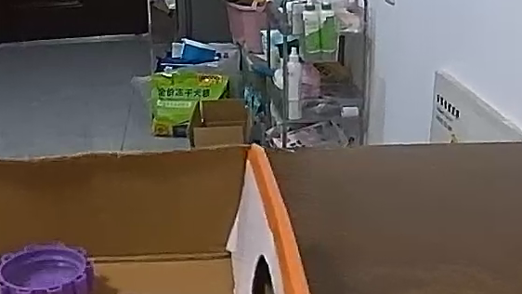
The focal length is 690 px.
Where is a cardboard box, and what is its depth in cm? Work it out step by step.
Pixel: (218, 123)
Edge pixels: (190, 125), (249, 120)
Size in the image = √((249 - 190)² + (125 - 120)²) = 59 px
Physical size ≈ 18.5 cm
Depth = focal length × physical size / size in the image = 690 × 18.5 / 59 = 216.4 cm
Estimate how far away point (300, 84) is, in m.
2.021
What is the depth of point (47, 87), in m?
3.659
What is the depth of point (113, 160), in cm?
38.4
